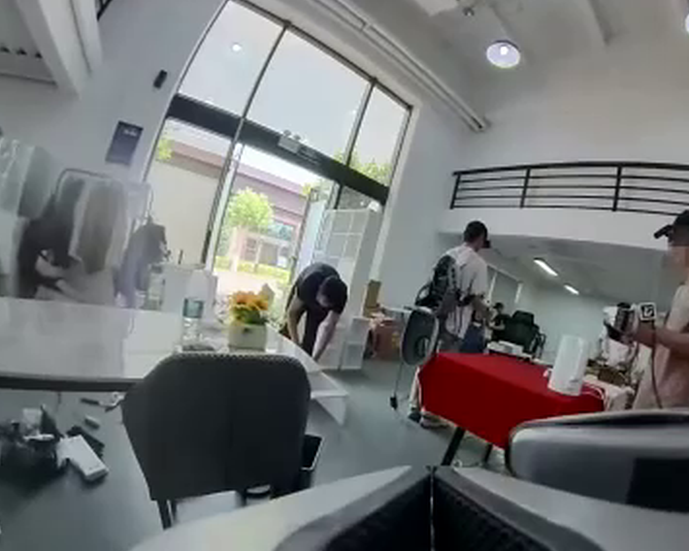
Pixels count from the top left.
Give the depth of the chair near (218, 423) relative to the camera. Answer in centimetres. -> Around 59.2 centimetres.
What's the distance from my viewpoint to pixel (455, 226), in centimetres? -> I'd estimate 516.3 centimetres.
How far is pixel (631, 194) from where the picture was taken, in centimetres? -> 273.5 centimetres or so.
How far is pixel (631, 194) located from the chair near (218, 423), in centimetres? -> Approximately 485.2 centimetres.
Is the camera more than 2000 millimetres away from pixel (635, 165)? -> Yes
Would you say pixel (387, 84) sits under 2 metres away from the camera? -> No
